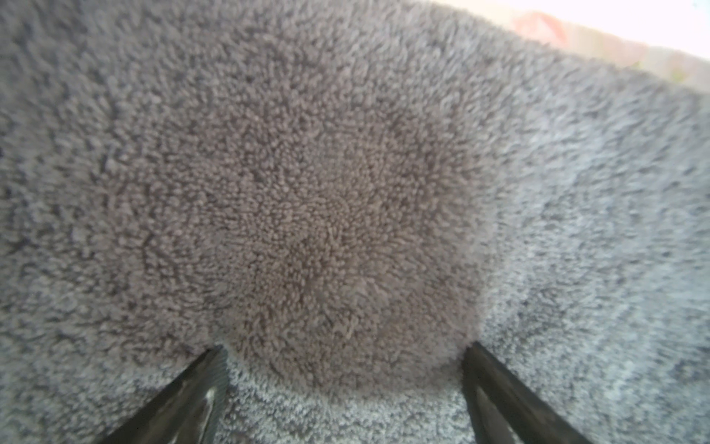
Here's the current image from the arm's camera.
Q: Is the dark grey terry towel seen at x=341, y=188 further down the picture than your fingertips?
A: No.
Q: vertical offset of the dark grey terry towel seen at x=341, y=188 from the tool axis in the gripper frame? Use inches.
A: Shift 2.2 in up.
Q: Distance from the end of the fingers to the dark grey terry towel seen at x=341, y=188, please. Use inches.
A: Distance is 2.3 in.
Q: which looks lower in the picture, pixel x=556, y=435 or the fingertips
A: In the picture, pixel x=556, y=435 appears lower than the fingertips.
